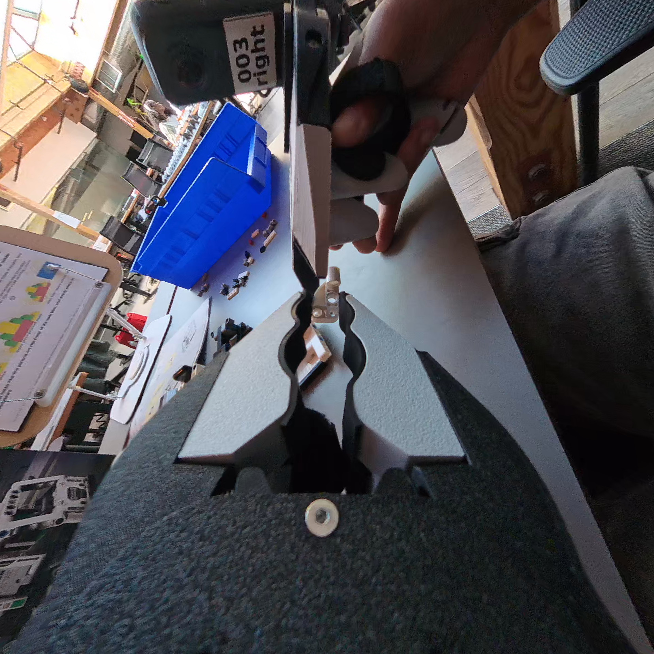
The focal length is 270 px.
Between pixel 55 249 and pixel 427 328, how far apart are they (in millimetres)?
650

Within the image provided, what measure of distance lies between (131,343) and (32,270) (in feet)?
12.85

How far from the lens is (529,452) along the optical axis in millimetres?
119

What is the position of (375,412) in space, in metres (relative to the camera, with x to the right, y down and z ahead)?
(0.013, 0.023, 0.074)

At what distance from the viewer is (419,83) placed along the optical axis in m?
0.16

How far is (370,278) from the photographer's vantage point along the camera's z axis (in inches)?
8.87

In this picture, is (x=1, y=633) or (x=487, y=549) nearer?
(x=487, y=549)

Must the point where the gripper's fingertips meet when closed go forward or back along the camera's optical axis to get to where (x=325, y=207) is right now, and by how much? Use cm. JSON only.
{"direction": "back", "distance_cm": 3.0}

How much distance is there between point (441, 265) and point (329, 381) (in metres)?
0.12

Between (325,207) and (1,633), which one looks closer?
(325,207)

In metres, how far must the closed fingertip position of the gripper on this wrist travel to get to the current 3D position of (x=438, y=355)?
0.07

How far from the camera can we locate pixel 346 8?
7.751 feet

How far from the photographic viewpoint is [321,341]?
213mm

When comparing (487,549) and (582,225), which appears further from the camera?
(582,225)

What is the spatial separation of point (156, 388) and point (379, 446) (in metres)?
0.47

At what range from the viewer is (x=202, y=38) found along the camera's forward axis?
0.504 feet

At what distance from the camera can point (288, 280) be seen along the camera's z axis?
1.029 feet

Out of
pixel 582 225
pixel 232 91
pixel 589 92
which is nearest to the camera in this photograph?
pixel 232 91

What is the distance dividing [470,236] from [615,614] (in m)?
0.18

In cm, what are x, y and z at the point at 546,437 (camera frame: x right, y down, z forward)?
(9.4, 4.7, 11.7)

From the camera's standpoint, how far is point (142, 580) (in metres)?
0.04

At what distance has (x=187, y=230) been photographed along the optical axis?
17.60 inches

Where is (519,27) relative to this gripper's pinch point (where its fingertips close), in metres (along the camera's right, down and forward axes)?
(0.373, -0.566, 0.378)

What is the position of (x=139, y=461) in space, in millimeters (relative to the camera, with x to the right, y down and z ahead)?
(-43, 31, 62)

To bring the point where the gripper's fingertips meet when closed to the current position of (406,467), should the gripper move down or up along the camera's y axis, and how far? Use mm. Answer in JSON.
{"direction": "down", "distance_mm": 47}

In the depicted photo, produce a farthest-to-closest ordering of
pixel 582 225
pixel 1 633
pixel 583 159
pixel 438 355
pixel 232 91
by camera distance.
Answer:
pixel 583 159 → pixel 1 633 → pixel 582 225 → pixel 232 91 → pixel 438 355

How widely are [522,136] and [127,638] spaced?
38.88 inches
